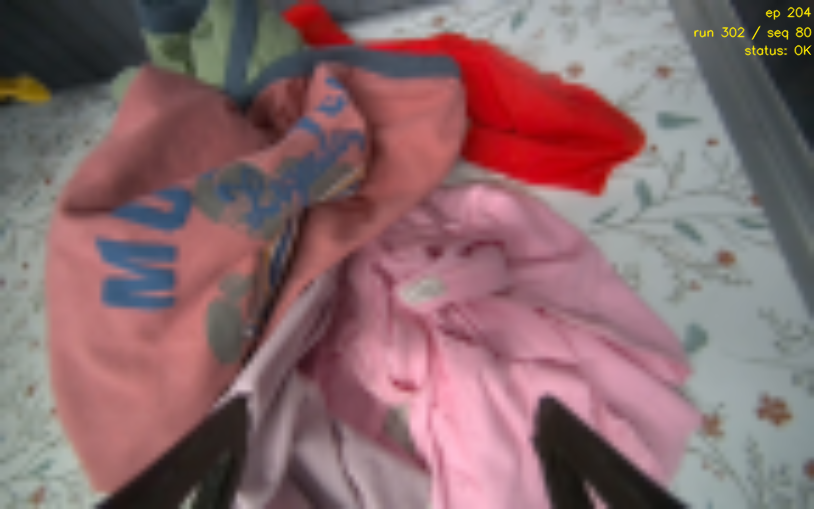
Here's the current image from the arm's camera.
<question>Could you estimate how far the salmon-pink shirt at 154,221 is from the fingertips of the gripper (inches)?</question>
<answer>5 inches</answer>
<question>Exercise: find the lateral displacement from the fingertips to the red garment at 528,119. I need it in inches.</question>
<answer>right 5 inches</answer>
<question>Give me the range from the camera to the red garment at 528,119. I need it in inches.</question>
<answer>10 inches</answer>
